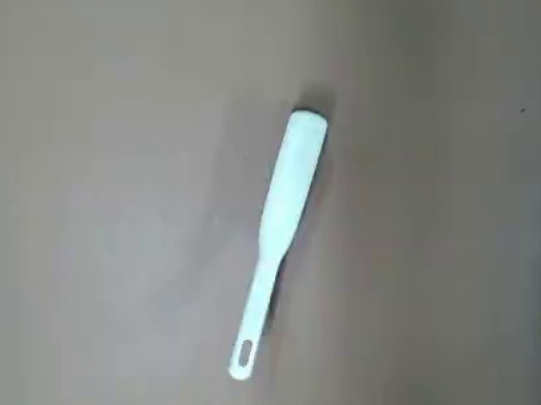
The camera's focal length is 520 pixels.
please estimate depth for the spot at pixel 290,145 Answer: Its depth is about 52.0 centimetres.
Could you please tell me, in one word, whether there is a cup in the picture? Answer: No
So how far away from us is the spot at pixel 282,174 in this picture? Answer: About 52.2 centimetres.
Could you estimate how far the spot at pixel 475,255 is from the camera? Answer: About 58.2 centimetres from the camera.
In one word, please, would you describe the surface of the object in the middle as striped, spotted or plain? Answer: Plain
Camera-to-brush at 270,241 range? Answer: Approximately 52.7 centimetres.
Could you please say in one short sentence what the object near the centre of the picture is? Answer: It is a long, pale, flat-backed tool with a slotted handle, resembling a brush or spatula.
